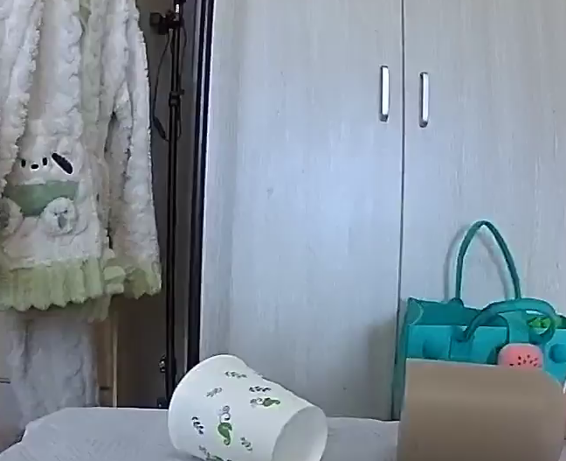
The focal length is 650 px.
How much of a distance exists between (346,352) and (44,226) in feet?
1.900

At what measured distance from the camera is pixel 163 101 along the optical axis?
1443 mm

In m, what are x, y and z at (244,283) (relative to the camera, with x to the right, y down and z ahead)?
(-0.067, 0.092, 1.129)

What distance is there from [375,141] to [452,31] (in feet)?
0.873

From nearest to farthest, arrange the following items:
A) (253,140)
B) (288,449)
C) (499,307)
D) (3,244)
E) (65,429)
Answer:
(288,449) < (65,429) < (3,244) < (499,307) < (253,140)

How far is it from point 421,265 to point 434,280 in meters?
0.036

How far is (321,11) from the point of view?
114.6 cm

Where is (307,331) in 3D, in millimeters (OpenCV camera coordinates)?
(42, 174, 1131)

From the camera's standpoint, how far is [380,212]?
3.750ft

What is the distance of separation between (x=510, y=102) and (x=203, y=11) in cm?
57.7

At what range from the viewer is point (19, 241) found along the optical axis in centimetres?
77.6

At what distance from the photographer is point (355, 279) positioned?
1.137m

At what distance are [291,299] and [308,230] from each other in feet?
0.406

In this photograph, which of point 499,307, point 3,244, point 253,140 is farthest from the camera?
point 253,140

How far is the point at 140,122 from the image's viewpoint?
3.508ft

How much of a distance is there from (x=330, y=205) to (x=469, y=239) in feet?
0.819

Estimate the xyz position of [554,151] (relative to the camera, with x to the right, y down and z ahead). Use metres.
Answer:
(0.512, -0.163, 1.162)

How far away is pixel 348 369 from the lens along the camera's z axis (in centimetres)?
113.1

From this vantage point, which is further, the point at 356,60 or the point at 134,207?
the point at 356,60

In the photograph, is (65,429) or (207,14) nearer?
(65,429)

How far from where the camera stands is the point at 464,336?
921mm

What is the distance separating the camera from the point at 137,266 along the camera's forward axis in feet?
3.437

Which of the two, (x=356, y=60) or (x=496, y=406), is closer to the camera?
(x=496, y=406)
